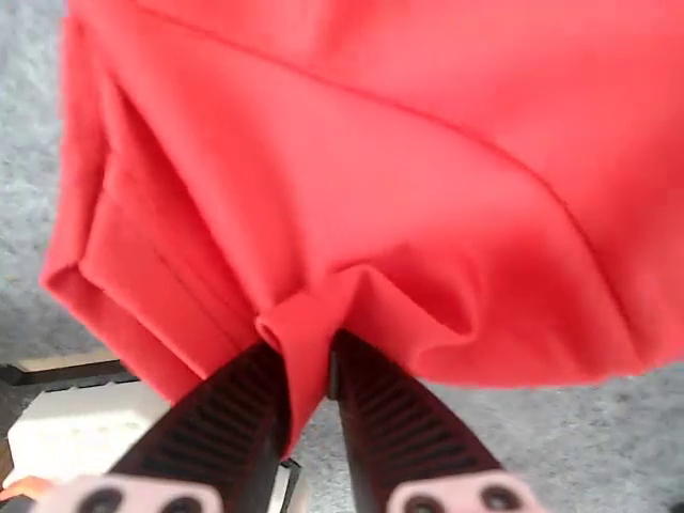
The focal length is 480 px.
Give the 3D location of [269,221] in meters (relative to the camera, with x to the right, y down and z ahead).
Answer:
(-0.021, -0.009, 0.123)

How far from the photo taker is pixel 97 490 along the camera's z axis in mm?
70

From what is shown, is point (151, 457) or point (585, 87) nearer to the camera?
point (151, 457)

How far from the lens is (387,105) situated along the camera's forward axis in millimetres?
109

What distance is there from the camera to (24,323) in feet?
0.534

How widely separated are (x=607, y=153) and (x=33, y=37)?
0.135m

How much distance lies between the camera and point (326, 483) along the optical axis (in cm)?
19.0

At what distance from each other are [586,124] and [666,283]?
4.7cm

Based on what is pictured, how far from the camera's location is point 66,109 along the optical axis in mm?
118

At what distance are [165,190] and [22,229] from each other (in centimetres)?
5.3

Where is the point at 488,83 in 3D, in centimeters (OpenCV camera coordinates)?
(3.0, -3.7, 10.5)

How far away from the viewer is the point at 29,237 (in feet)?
0.471

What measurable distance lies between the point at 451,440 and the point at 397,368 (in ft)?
0.085

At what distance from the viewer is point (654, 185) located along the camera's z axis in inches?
4.38

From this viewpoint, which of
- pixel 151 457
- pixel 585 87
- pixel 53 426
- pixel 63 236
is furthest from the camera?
pixel 53 426

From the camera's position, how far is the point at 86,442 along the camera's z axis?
6.47 inches

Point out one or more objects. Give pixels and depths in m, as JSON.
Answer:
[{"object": "red shirt", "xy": [353, 182], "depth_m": 0.118}]
